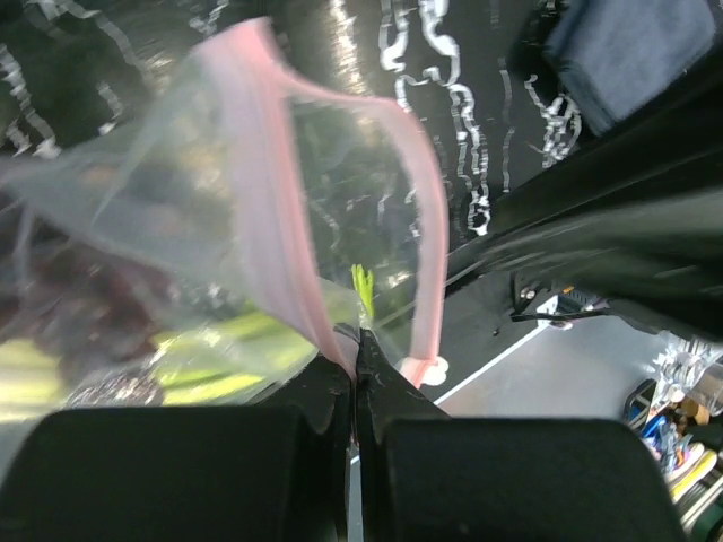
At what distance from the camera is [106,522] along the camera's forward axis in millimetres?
29

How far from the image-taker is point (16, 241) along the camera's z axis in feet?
0.756

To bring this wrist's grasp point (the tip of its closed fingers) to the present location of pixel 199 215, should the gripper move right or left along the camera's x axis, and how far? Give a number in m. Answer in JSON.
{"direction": "left", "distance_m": 0.096}

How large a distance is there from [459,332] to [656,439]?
3.316 meters

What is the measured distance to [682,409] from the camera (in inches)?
126.85

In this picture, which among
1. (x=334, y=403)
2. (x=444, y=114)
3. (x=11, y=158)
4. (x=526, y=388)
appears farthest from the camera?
(x=526, y=388)

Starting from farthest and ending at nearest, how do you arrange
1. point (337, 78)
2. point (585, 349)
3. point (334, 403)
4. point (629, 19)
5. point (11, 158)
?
1. point (585, 349)
2. point (629, 19)
3. point (337, 78)
4. point (11, 158)
5. point (334, 403)

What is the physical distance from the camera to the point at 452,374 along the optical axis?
1.569ft

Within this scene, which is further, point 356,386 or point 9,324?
point 9,324

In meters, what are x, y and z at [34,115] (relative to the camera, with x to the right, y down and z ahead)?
(-0.167, -0.081, 0.221)

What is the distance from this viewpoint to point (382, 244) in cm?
36.5

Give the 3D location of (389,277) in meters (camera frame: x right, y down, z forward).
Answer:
(0.022, 0.002, 0.381)

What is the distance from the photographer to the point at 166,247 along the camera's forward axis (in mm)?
259

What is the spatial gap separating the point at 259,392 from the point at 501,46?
328 mm

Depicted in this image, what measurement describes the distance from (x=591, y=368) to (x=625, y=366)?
0.107 m

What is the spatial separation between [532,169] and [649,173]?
12.25 inches

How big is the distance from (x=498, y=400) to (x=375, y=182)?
348 mm

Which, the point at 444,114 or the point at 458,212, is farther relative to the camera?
the point at 458,212

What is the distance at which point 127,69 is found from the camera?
233 mm

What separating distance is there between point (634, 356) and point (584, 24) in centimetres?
56.0

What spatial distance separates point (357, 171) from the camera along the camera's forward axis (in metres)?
0.327

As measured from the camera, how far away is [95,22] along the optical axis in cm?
21.9

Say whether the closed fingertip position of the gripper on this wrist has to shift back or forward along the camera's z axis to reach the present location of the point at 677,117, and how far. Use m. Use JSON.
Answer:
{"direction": "back", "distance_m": 0.023}

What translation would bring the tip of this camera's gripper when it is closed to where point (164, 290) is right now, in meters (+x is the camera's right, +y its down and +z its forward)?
(-0.119, -0.010, 0.118)

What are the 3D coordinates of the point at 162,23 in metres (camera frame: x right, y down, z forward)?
(-0.108, -0.135, 0.233)

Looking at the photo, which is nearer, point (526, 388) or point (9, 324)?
point (9, 324)

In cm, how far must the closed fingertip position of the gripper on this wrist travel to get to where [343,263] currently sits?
20.7
